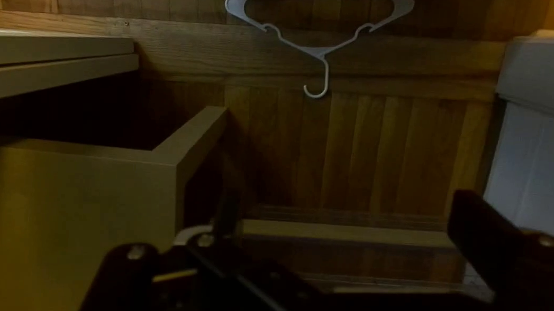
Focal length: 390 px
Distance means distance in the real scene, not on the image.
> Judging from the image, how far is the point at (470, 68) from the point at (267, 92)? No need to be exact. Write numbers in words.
forty-seven centimetres
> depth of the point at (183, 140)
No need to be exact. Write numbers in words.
sixty-one centimetres
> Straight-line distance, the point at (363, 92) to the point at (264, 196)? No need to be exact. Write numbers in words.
thirty-six centimetres
